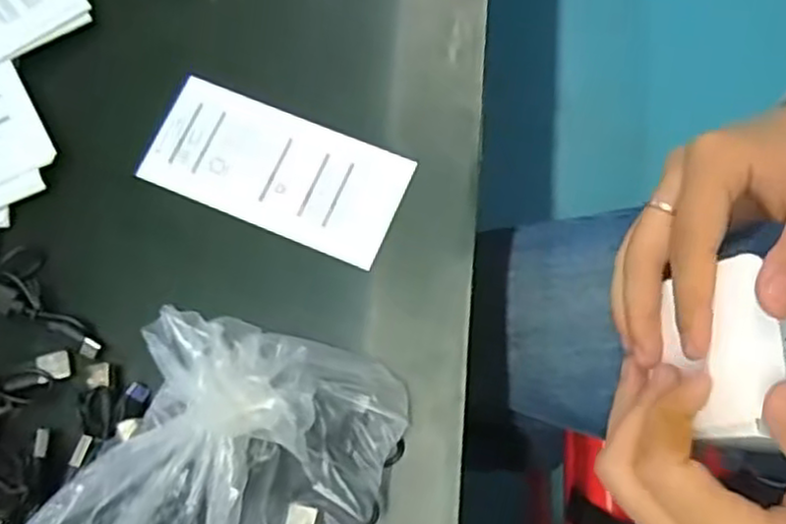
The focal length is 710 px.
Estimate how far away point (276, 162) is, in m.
0.328
